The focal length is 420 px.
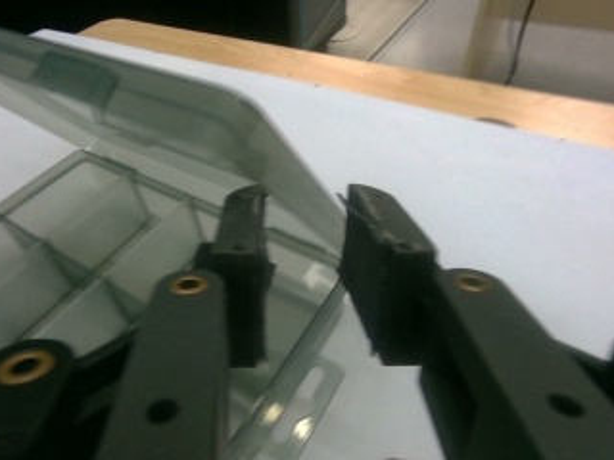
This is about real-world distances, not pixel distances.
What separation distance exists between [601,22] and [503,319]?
59.89 inches

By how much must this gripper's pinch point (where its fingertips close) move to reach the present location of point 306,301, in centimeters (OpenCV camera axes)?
(-0.1, 3.2, 11.3)

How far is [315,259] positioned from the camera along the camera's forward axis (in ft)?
0.723

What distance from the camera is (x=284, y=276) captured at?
22.8 centimetres

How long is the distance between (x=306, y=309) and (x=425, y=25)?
235.1 centimetres

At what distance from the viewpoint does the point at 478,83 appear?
42.2cm

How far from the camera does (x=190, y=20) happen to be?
109.9 centimetres

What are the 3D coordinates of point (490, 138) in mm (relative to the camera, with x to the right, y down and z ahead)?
(138, -69, 326)

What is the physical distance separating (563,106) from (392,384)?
32.6 centimetres

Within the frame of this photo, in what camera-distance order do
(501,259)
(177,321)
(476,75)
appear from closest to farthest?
(177,321)
(501,259)
(476,75)

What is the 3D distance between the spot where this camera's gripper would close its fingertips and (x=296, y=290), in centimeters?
11.9

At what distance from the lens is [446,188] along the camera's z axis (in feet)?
0.950

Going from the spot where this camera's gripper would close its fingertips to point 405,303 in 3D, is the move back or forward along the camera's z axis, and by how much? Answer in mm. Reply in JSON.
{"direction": "back", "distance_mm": 29}

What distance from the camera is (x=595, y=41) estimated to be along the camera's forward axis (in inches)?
75.30

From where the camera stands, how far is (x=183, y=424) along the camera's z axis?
0.155ft

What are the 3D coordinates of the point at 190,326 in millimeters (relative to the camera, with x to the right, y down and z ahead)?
(-18, 15, 63)

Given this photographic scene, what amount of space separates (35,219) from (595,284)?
315 millimetres

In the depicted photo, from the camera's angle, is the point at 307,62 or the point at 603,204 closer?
the point at 603,204

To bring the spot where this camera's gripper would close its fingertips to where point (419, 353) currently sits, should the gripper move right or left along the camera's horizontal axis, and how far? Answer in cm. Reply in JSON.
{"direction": "right", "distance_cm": 2.3}

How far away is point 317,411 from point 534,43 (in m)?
2.222

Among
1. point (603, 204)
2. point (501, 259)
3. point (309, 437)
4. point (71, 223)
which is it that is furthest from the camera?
point (603, 204)

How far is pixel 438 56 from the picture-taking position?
195.9cm

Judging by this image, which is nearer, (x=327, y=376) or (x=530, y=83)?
(x=327, y=376)

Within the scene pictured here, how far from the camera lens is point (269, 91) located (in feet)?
1.269

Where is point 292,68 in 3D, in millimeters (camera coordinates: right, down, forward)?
(-17, -180, 462)

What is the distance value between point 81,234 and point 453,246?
0.216 metres

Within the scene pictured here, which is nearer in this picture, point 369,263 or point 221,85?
point 369,263
